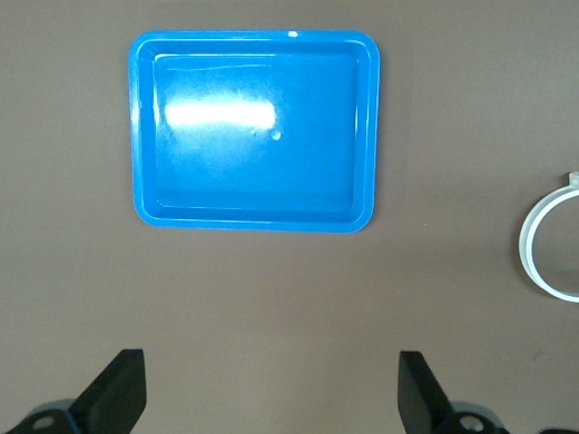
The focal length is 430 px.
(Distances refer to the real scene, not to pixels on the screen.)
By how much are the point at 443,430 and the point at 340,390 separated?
60.3cm

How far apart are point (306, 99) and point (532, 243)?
0.378 metres

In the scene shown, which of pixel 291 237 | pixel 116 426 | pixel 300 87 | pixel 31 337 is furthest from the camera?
pixel 31 337

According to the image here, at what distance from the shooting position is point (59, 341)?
2.251 ft

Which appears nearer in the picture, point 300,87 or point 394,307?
point 300,87

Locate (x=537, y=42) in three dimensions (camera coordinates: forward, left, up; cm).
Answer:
(55.4, -32.6, 23.0)

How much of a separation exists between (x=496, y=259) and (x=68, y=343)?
2.176 feet

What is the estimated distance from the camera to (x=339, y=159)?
23.66 inches

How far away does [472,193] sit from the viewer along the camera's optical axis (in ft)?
1.955

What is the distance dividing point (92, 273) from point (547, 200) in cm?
66.4

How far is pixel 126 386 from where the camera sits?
0.450 ft

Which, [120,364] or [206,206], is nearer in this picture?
[120,364]

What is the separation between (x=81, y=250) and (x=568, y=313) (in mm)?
726

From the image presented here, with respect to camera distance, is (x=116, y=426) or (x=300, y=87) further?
(x=300, y=87)

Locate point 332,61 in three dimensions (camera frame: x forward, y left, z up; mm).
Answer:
(578, -58, 210)

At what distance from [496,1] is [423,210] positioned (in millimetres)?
290

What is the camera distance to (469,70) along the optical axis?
56.7 cm

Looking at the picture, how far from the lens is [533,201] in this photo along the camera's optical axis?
0.591m

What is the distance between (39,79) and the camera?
24.20 inches

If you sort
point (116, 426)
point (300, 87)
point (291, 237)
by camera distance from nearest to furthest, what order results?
point (116, 426)
point (300, 87)
point (291, 237)

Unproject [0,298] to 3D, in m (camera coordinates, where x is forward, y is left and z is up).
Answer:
(0.680, 0.452, -0.128)

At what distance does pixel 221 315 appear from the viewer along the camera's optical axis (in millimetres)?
657

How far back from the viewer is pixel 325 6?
568mm
